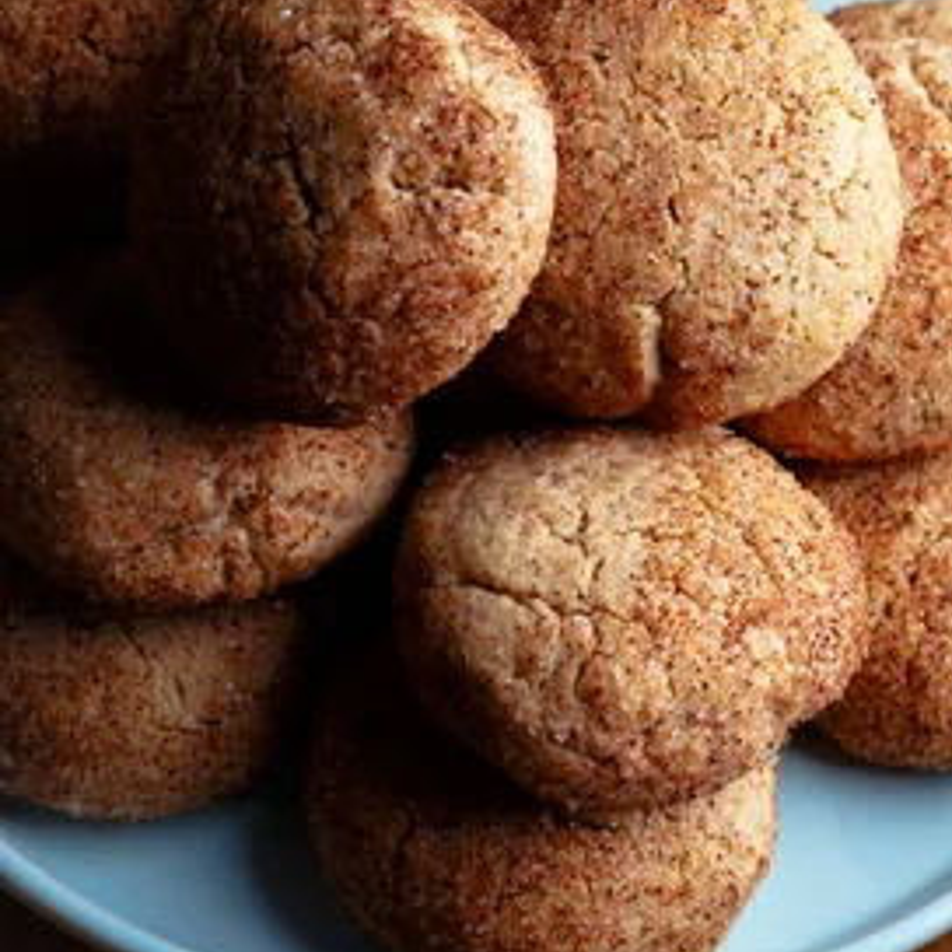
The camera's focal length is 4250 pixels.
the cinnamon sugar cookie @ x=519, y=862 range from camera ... 54.1 cm.
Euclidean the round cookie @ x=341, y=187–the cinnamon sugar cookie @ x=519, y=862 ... 9.3 cm.
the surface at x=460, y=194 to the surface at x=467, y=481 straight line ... 4.6 cm.
